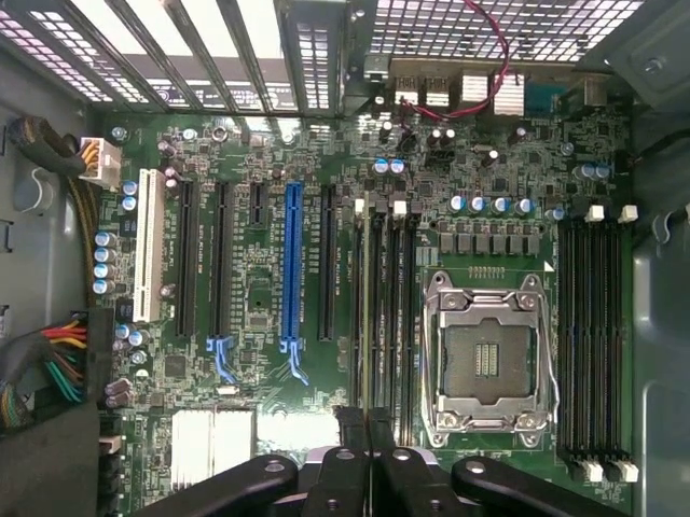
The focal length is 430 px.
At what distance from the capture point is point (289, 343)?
0.241 metres

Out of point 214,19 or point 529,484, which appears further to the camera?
point 214,19

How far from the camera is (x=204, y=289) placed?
0.816ft

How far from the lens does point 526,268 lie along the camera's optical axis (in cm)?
25.5

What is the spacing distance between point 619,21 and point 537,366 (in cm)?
18.0

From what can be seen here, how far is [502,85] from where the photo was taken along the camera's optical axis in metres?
0.231

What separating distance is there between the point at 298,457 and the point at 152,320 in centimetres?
11.5

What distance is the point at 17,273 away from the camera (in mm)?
198

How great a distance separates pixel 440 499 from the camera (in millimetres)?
79

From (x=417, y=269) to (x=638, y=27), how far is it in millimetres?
154

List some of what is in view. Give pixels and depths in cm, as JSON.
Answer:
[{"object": "motherboard", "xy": [260, 292], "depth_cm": 25.0}]

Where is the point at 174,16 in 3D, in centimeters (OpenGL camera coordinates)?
(-6.5, 9.5, -16.1)

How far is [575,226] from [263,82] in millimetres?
191

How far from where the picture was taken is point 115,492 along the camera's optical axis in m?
0.242

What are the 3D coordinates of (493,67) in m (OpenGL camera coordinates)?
(0.080, 0.106, -0.227)

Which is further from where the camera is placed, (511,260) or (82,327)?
(511,260)

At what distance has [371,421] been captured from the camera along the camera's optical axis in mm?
127

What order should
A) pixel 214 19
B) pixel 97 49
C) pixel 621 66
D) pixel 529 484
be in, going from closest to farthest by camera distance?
pixel 529 484
pixel 214 19
pixel 97 49
pixel 621 66
